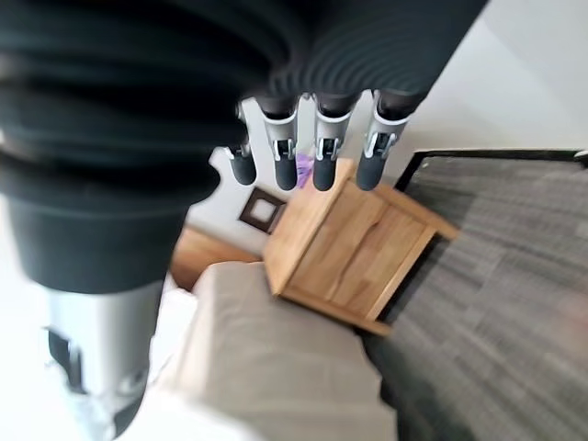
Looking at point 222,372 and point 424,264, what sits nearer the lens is point 222,372.
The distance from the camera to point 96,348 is 2.8 inches.
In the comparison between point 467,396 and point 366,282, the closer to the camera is point 467,396.
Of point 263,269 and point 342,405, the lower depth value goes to point 342,405.
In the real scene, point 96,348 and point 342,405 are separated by 22.6 inches, point to point.
